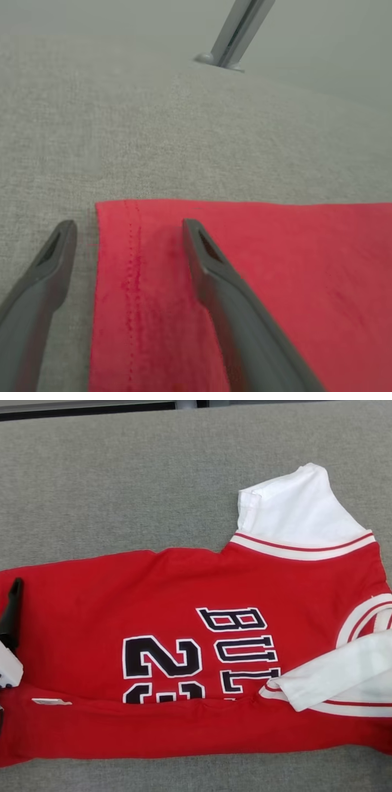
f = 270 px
From the viewpoint of this photo, the point at column 350, row 277 is 5.7 in away.
By my estimate, the garment at column 305, row 272 is 5.3 in from the camera.
From the viewpoint of this photo, the point at column 87, row 24 is 18.5 in away.
Of the point at column 171, row 189 and the point at column 357, row 79, the more remote from the camera is the point at column 357, row 79.
From the camera's viewpoint, the closer of the point at column 303, row 84 and the point at column 168, row 38 is the point at column 168, row 38.
From the point at column 303, row 84 to the garment at column 305, row 272 it is 25.0 in.
The point at column 316, row 52 is at a depth of 24.1 in.
The estimated distance from the point at column 168, row 38 to the point at column 171, row 189 is 19.7 in.
